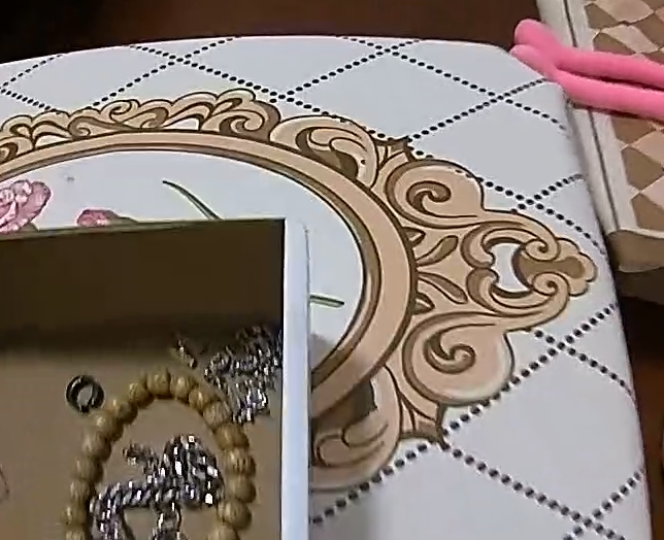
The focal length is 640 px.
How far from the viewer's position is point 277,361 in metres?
0.224

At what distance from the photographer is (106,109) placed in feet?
0.988

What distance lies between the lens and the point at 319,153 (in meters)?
0.282

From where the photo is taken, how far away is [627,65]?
635 millimetres

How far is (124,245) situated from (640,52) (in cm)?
69.8

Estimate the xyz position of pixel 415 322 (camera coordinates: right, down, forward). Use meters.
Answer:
(0.031, 0.019, 0.238)

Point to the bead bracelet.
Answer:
(164, 490)

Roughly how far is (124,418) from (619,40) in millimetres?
706

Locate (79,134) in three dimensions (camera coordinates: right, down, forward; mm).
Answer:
(-123, -70, 293)

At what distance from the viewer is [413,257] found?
0.832 ft

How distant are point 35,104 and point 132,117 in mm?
63

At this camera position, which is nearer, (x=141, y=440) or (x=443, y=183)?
(x=141, y=440)

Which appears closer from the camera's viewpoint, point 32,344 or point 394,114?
point 32,344

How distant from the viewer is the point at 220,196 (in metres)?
0.270

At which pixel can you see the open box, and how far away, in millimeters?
(298, 459), 140 millimeters

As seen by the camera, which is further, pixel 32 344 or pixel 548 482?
pixel 32 344

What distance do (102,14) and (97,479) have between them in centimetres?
109.9

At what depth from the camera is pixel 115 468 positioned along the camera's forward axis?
20.6 centimetres

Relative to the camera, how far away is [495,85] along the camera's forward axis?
309 millimetres
